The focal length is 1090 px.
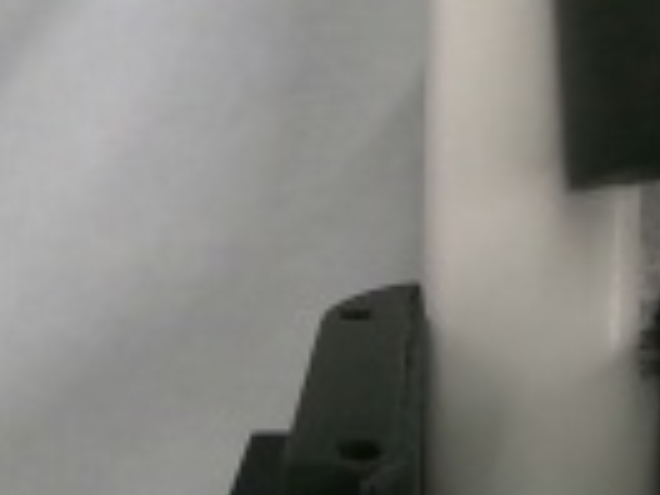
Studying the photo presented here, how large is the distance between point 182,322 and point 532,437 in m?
0.05

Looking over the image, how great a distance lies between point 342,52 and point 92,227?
37 mm

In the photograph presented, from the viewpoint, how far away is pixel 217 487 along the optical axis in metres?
0.13

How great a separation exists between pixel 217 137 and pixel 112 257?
0.02 metres

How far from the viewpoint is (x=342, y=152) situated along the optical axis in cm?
13.6

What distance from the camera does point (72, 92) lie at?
0.425ft

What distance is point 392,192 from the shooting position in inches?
5.36

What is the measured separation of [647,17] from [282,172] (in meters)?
0.06

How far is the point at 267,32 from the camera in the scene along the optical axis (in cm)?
13.5

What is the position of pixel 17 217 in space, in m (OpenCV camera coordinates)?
(-0.034, -0.003, 0.126)

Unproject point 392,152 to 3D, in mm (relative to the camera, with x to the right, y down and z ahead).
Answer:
(8, -12, 137)

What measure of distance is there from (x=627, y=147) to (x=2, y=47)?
7.5 cm

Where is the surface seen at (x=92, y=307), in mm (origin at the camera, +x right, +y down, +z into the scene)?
(-26, 7, 127)

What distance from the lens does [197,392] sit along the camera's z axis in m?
0.13

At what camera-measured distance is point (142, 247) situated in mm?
129

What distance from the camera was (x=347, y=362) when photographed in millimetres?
90

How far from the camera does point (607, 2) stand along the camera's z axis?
0.09 meters

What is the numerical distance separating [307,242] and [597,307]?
53 millimetres

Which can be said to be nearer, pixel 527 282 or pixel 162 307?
pixel 527 282
